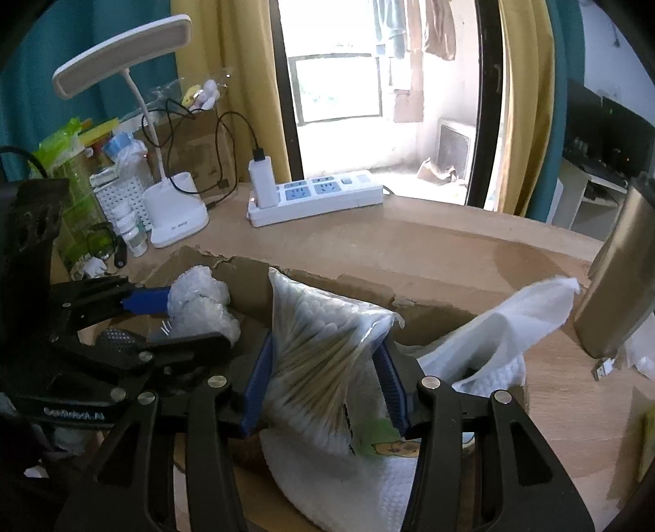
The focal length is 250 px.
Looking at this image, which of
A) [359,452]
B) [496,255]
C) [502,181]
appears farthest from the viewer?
[502,181]

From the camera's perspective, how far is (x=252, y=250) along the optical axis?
11.79 inches

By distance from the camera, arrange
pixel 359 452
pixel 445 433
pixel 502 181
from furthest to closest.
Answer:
pixel 502 181 → pixel 359 452 → pixel 445 433

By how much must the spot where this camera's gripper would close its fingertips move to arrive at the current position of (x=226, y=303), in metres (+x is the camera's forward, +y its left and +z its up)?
(0.026, 0.064, 0.013)

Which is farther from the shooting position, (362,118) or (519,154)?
(362,118)

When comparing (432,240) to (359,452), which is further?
(432,240)

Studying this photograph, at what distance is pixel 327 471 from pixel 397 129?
245.5 centimetres

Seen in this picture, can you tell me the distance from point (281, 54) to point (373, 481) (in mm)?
771

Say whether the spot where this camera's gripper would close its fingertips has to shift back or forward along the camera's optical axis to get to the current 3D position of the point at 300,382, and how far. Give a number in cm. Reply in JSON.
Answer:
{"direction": "back", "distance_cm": 2.1}

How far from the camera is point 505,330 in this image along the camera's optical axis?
0.265ft

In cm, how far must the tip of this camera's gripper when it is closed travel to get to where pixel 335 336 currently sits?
2.5

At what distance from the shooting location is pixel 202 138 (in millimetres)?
355

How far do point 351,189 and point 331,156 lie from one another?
1990 mm

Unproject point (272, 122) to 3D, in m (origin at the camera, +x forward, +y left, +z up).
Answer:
(0.443, 0.103, 0.292)

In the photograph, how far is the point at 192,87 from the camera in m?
0.312

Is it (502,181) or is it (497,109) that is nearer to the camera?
(502,181)

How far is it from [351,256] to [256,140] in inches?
13.80

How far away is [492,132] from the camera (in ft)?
2.546

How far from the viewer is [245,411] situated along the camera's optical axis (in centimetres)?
6.8

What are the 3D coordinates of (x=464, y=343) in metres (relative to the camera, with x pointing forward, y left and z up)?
(0.098, -0.064, -0.034)

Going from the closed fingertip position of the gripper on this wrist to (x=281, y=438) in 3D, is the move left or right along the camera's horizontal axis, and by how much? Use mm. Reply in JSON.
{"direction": "left", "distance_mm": 23}

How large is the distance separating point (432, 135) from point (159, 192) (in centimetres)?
244.8

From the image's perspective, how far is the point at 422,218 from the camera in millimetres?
311

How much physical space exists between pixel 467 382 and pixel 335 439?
7.0cm

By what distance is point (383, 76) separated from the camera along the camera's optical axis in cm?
166.7

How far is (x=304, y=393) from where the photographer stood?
108 millimetres

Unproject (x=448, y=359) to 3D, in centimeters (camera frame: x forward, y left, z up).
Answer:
(10.5, -5.9, -4.4)
